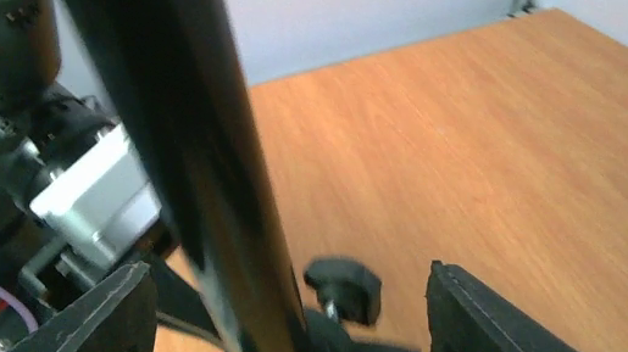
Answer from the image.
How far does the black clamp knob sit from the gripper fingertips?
Looks like 5.1 centimeters.
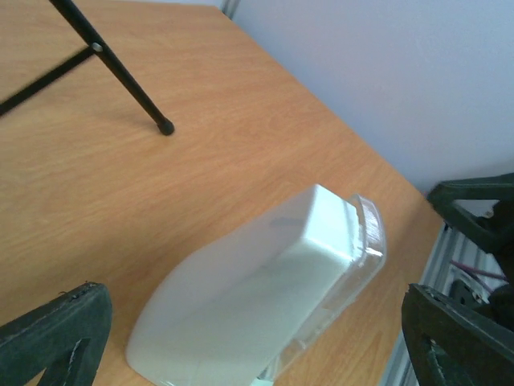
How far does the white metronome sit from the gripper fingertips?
Looks like 6.7 centimeters.
